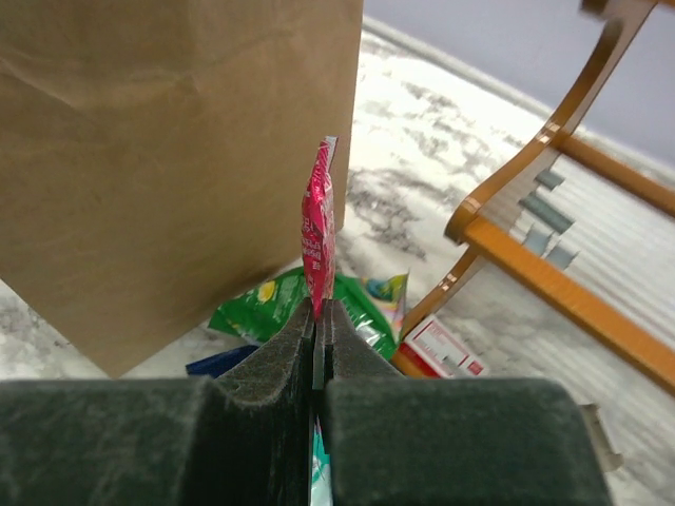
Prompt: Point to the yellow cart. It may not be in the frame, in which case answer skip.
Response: skip

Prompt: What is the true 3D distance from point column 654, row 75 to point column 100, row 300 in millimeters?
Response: 649 millimeters.

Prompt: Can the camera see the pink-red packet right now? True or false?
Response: True.

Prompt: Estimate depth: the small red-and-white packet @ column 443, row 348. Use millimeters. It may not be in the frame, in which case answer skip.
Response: 352 millimeters.

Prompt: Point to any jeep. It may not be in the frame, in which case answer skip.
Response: skip

